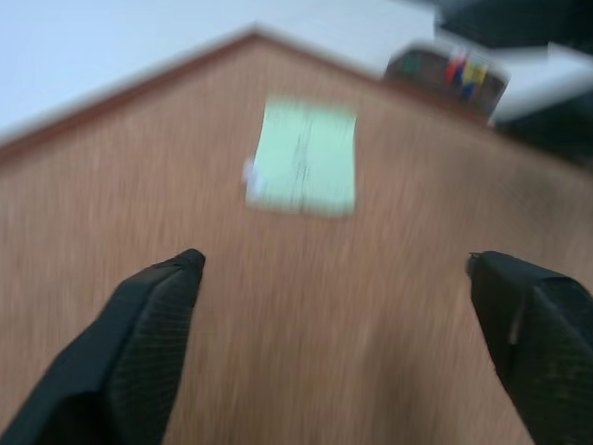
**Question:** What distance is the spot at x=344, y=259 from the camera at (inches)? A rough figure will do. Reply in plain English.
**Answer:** In this image, the depth of the spot at x=344, y=259 is roughly 6 in.

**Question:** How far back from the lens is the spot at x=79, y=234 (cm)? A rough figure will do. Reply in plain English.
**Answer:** The distance between the lens and the spot at x=79, y=234 is 15 cm.

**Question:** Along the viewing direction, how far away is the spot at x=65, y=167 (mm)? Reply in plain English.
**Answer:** The camera sees the spot at x=65, y=167 at a depth of 177 mm.

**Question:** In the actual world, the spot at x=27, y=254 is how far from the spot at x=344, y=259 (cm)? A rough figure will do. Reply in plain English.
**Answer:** In the real scene, the spot at x=27, y=254 and the spot at x=344, y=259 are separated by 12 cm, point to point.

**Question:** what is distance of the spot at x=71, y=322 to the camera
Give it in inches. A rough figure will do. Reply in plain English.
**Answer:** The depth of the spot at x=71, y=322 is 5 in.

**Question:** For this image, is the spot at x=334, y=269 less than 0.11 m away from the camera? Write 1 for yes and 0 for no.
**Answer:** 0

